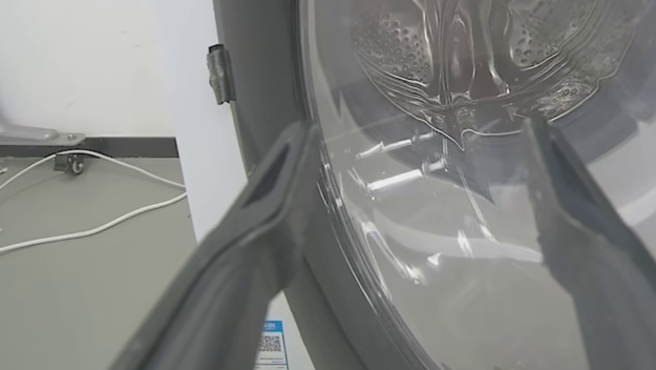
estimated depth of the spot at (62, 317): 0.887 m
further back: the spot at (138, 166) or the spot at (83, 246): the spot at (138, 166)
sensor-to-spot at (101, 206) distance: 1.125 m
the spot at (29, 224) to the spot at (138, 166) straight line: 0.228 m
